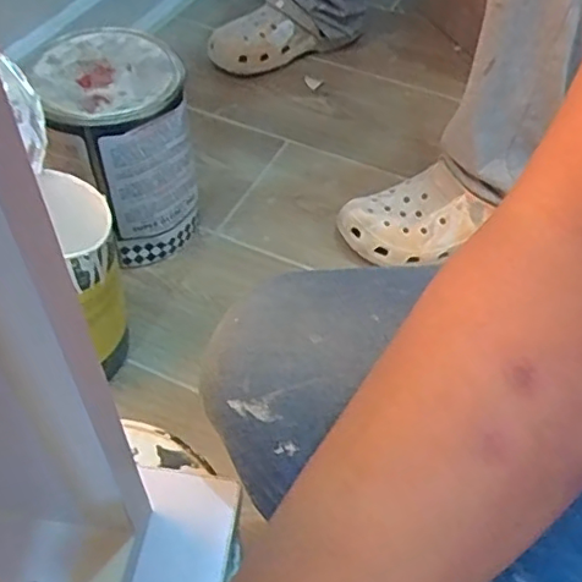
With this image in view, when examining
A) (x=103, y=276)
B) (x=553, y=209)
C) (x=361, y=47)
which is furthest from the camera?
(x=361, y=47)

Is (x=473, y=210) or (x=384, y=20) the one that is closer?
(x=473, y=210)

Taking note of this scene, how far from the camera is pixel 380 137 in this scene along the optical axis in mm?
953

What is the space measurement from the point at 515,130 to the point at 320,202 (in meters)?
0.250

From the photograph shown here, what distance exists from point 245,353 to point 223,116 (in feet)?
2.258

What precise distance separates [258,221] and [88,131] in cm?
25.7

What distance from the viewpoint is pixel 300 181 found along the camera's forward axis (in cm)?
89.6

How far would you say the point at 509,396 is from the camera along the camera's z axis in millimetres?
231

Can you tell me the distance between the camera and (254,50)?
1.015 m

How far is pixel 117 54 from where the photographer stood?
69.7 centimetres

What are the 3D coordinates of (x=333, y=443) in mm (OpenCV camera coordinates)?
(16, 57, 255)

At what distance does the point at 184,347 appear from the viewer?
2.340 feet

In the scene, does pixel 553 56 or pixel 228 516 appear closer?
pixel 228 516

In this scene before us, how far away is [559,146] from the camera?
0.257 metres

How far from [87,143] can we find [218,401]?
39.3cm

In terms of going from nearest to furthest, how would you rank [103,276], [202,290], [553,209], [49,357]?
[49,357]
[553,209]
[103,276]
[202,290]

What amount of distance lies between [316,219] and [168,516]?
1.744 feet

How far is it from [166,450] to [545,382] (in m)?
0.255

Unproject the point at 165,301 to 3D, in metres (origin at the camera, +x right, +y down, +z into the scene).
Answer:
(-0.140, 0.012, 0.761)

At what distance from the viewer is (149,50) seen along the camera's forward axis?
0.700m

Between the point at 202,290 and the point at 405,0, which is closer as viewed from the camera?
the point at 202,290

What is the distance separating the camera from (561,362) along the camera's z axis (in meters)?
0.237

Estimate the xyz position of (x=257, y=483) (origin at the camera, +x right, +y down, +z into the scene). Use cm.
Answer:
(-1.7, 9.9, 35.1)
